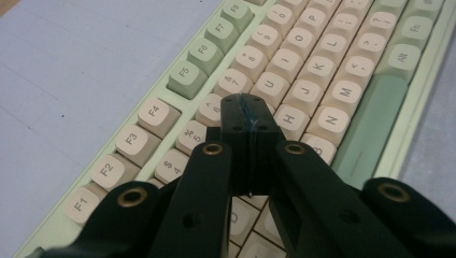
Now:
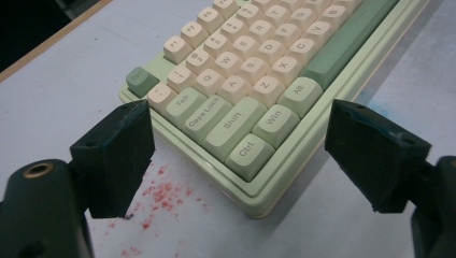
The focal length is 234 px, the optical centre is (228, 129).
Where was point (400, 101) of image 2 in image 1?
out of view
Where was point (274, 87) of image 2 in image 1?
out of view
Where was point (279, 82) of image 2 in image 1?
out of view
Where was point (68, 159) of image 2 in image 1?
out of view
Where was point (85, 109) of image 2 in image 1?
out of view
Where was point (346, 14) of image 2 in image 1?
[334, 153]
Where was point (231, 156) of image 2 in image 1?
out of view
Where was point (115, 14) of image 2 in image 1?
out of view
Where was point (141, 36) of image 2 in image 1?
[37, 112]
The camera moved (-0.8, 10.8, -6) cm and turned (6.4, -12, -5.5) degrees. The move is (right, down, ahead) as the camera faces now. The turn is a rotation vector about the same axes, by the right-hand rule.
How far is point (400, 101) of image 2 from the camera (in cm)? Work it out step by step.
Same point in image 1: out of view, so can't triangulate
Estimated depth ~ 14.2 cm
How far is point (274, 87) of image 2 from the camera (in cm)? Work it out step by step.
Same point in image 1: out of view, so can't triangulate
Estimated depth ~ 13.8 cm
